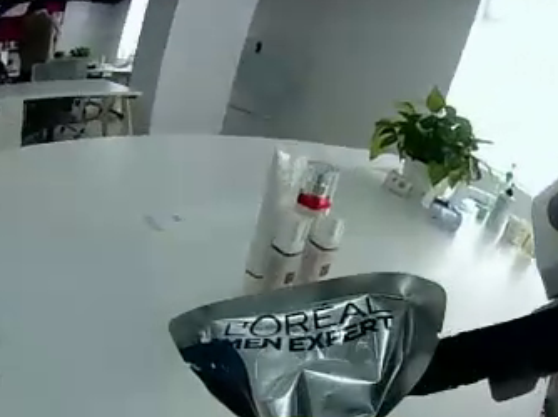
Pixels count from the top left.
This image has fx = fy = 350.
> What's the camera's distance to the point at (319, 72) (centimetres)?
About 298.1 centimetres.
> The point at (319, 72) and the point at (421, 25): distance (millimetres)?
About 991 millimetres.
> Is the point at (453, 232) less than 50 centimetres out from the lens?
No.
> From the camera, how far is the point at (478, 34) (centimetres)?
About 207.9 centimetres.
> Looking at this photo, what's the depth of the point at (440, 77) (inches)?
About 90.5 inches.
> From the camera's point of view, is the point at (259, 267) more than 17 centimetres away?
Yes.
